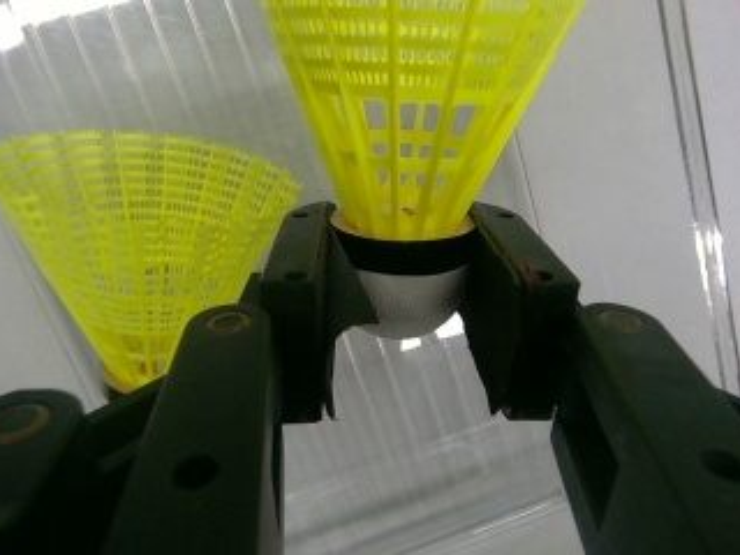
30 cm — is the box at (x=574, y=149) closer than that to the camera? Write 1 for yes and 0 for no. 1
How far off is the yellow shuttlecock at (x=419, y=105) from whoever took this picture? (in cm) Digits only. 8.0
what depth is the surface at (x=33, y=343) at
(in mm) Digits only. 150
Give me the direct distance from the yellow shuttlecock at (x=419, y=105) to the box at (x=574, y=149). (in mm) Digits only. 99
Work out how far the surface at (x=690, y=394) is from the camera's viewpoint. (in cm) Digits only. 6.2
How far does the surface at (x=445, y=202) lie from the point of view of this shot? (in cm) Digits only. 9.0
